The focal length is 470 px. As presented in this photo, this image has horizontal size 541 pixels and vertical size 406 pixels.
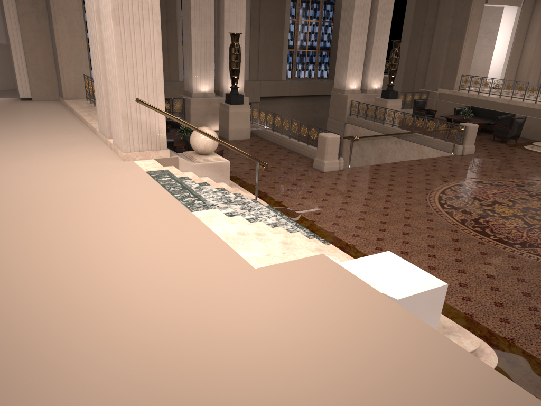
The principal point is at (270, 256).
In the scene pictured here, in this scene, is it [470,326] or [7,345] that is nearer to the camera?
[7,345]

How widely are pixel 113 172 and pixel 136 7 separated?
2.31 meters

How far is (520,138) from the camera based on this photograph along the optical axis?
1583cm

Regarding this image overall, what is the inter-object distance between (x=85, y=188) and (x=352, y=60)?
13.0 metres

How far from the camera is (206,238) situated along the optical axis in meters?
4.79

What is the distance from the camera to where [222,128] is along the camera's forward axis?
1359 centimetres

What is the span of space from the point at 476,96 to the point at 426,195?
33.1ft

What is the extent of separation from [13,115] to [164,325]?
29.7ft

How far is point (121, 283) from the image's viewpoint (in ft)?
12.8

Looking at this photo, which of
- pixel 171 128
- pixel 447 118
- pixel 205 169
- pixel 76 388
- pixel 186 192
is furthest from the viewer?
pixel 447 118

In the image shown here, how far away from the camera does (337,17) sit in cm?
2317

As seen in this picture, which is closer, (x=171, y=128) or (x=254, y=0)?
(x=171, y=128)

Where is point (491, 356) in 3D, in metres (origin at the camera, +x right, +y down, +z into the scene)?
(2.28, 1.04, 4.82)

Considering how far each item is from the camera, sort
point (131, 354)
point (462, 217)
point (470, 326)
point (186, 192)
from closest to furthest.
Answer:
point (131, 354) → point (470, 326) → point (186, 192) → point (462, 217)

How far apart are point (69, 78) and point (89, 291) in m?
9.70

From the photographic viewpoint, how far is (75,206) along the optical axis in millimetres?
5429

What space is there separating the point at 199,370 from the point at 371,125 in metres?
14.4

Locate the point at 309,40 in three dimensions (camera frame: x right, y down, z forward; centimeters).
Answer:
(197, -1076, 2325)

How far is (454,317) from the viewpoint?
17.9ft

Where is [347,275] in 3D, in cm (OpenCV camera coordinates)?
(70, 17, 421)

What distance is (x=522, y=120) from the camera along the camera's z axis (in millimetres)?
14515

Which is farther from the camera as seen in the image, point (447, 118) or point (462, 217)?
point (447, 118)

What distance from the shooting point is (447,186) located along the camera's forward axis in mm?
10272
